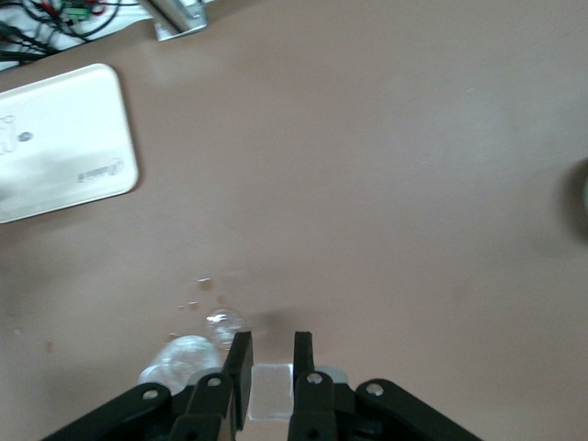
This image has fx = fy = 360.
The camera is separated from the ice cube at (x=272, y=392) by 143 mm.
The actual distance between the ice cube at (x=272, y=392) and the spot at (x=360, y=338) is close to 449 mm.
In camera coordinates, the spot at (x=38, y=238) has a depth of 631 mm.
